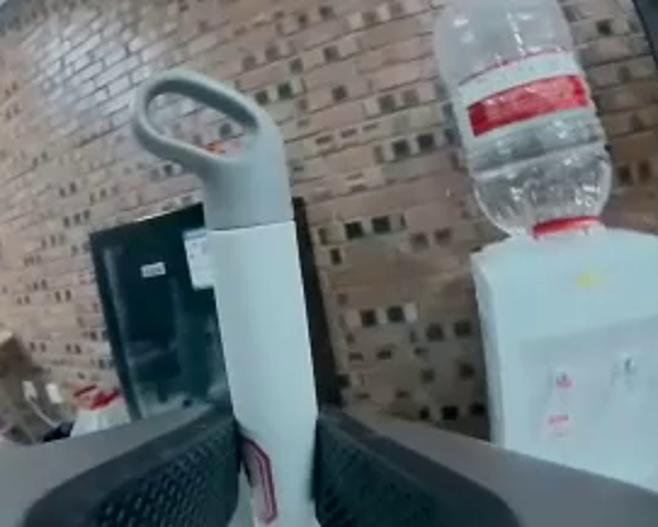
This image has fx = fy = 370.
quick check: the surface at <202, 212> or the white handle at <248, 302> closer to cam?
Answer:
white handle at <248, 302>
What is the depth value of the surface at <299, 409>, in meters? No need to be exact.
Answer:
0.10
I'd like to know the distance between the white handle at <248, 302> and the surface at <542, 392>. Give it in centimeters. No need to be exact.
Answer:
64
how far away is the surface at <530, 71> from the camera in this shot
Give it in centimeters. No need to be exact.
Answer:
52
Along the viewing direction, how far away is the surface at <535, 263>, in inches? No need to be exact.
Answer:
22
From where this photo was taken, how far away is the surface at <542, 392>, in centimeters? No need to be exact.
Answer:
57
